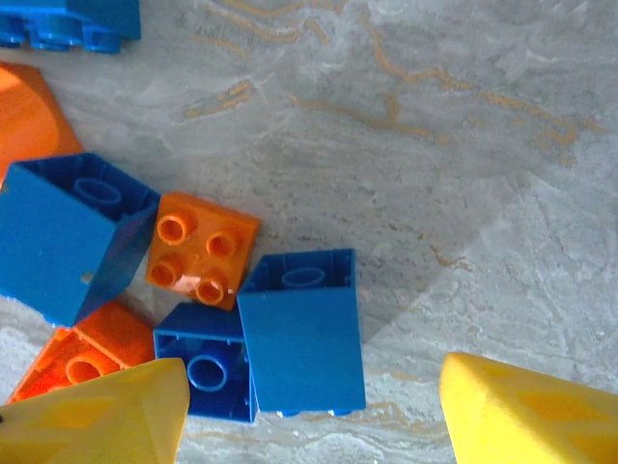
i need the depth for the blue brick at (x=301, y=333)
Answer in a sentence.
The range from the camera to the blue brick at (x=301, y=333) is 4.0 inches.
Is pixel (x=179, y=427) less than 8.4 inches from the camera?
Yes.
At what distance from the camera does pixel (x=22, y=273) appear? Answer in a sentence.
The range from the camera to pixel (x=22, y=273) is 4.1 inches.
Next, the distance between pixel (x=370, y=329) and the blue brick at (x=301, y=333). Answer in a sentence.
Going straight from pixel (x=370, y=329) to the blue brick at (x=301, y=333) covers 1.6 inches.
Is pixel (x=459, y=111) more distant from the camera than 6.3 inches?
No.
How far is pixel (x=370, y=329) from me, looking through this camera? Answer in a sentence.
Pixel (x=370, y=329) sits 5.3 inches from the camera.
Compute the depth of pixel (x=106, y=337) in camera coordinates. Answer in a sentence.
The distance between the lens and pixel (x=106, y=337) is 4.8 inches.
